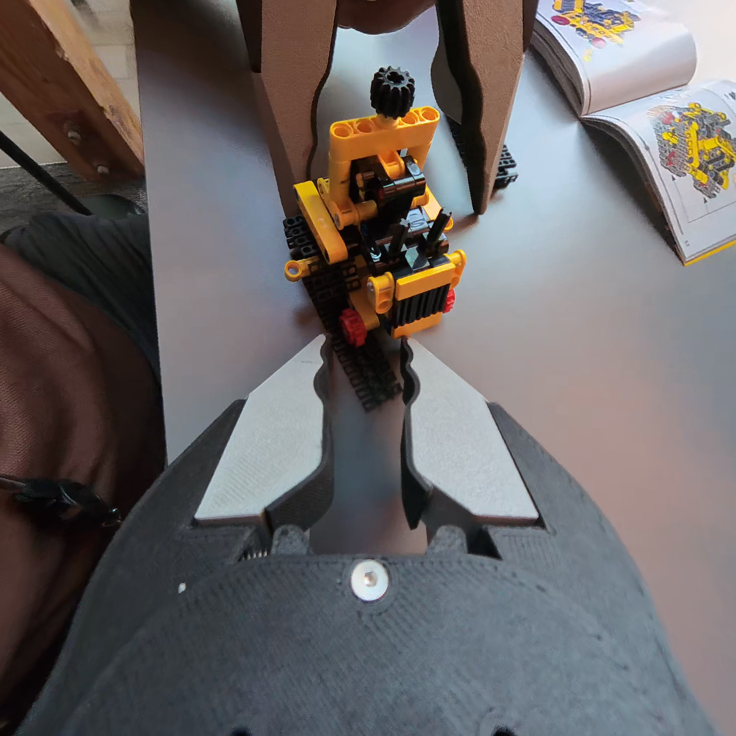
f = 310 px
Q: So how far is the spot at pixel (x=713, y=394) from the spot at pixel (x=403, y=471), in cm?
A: ~19.9 cm
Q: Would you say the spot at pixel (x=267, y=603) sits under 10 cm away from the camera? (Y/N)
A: Y
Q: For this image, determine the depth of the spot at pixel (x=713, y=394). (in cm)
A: Maybe 16.8 cm.
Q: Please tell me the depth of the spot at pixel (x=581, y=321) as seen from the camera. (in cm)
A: The spot at pixel (x=581, y=321) sits about 17.1 cm away.
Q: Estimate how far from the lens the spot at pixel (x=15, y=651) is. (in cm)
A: It's roughly 15.2 cm from the lens.
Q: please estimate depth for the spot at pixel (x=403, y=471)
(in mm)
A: I'd say 81 mm.
